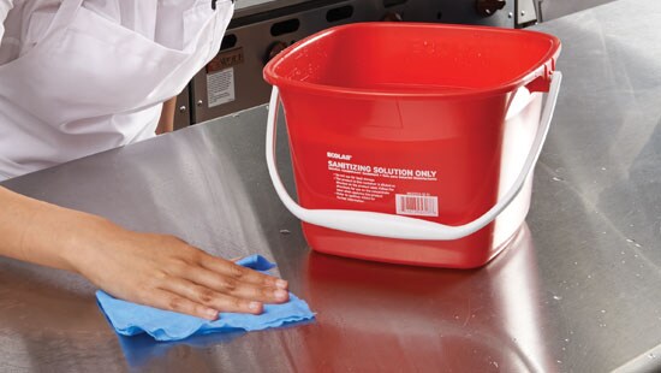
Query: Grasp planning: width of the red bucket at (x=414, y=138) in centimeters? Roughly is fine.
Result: 25
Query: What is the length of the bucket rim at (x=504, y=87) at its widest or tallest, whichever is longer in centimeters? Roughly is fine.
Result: 25
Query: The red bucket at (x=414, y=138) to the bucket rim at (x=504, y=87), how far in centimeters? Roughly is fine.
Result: 9
